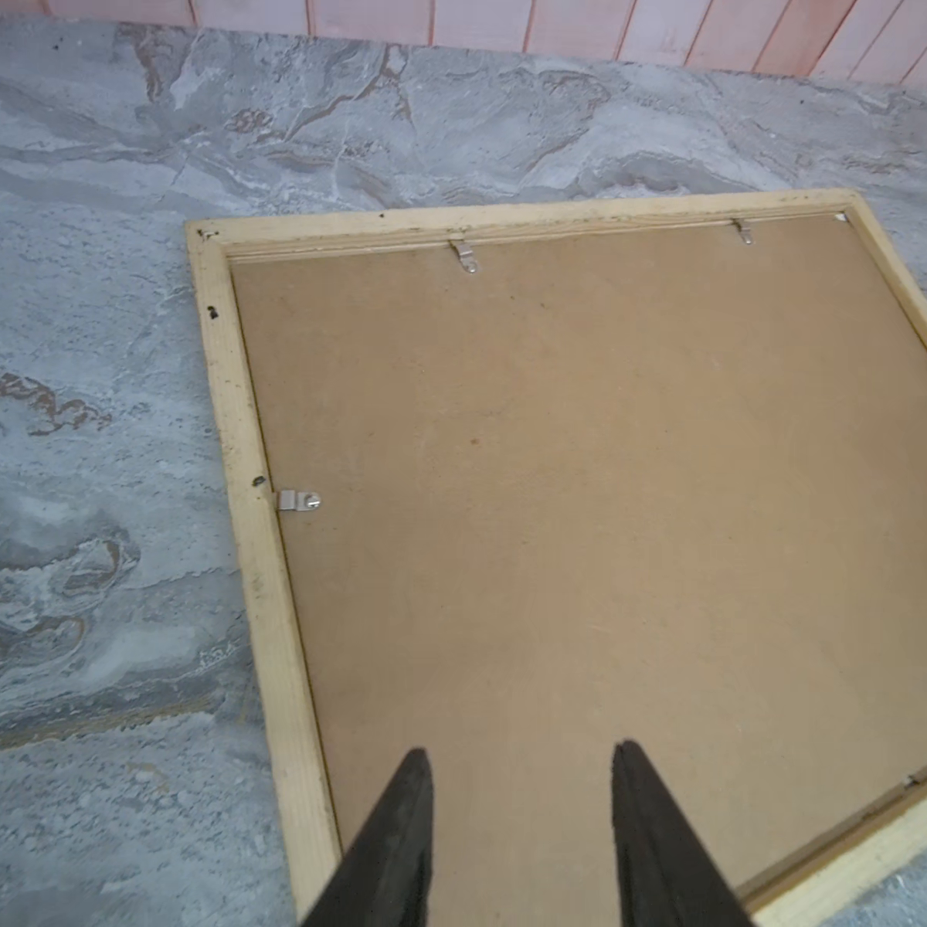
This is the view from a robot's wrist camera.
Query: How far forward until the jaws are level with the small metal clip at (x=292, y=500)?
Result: Looks like 12.9 cm.
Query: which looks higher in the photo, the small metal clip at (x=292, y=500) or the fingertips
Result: In the photo, the small metal clip at (x=292, y=500) appears higher than the fingertips.
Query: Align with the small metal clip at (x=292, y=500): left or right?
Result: Confirmed: left.
